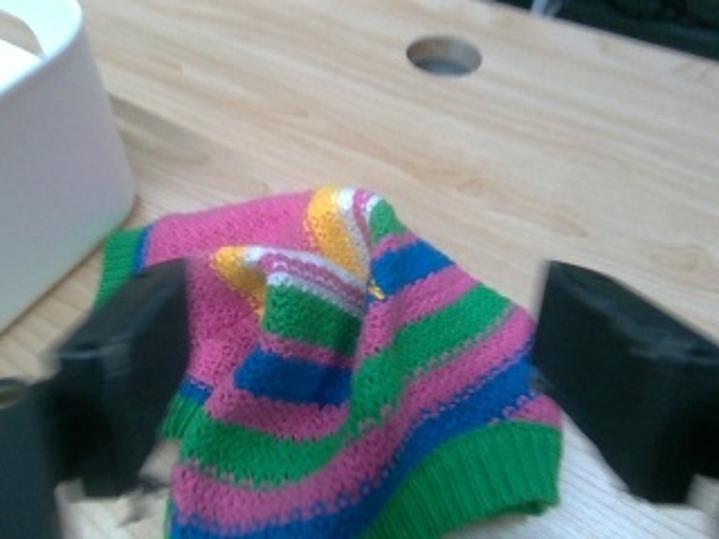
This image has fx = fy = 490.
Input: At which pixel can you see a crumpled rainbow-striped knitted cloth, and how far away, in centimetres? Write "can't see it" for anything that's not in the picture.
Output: (x=356, y=380), 14.0 cm
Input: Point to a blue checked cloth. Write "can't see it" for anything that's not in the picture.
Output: can't see it
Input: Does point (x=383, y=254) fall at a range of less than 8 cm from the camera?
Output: no
